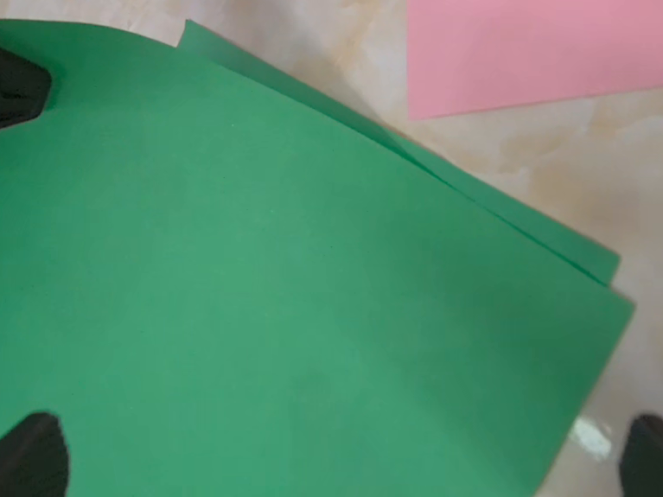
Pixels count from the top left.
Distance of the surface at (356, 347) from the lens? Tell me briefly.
Approximately 160 mm.

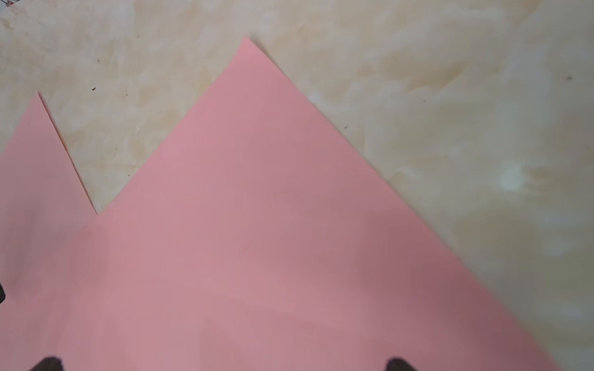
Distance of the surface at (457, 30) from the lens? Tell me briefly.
Approximately 150 mm.

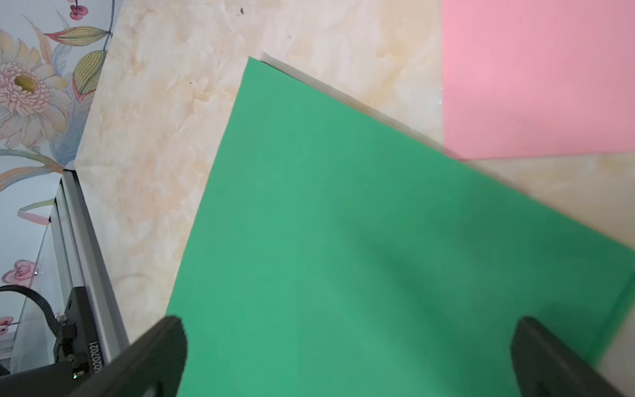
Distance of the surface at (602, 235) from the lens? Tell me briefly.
Approximately 83 mm.

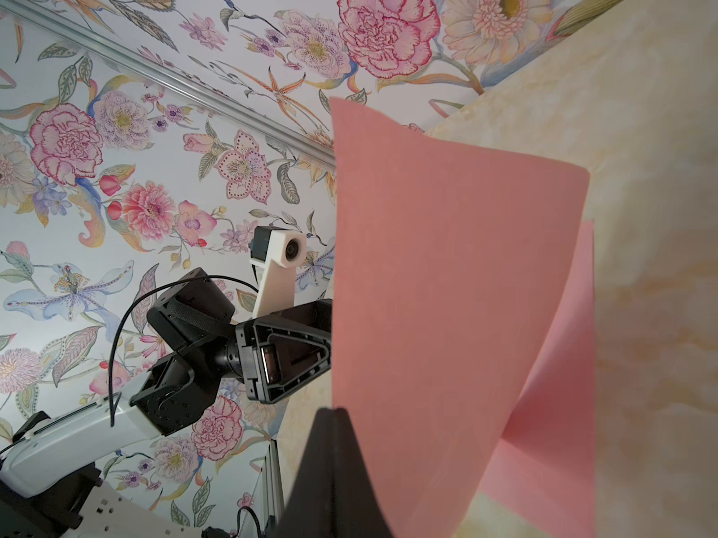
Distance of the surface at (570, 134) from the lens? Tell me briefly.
Approximately 266 mm.

